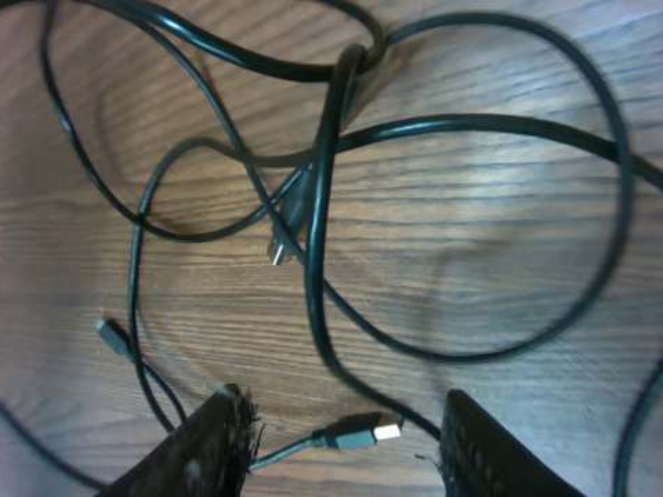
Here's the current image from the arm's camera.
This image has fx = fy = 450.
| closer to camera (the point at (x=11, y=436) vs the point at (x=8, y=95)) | point at (x=8, y=95) |
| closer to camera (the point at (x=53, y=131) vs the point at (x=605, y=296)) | point at (x=605, y=296) |
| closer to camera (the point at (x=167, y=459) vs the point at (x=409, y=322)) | point at (x=167, y=459) |
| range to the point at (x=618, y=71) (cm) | 14.3 |
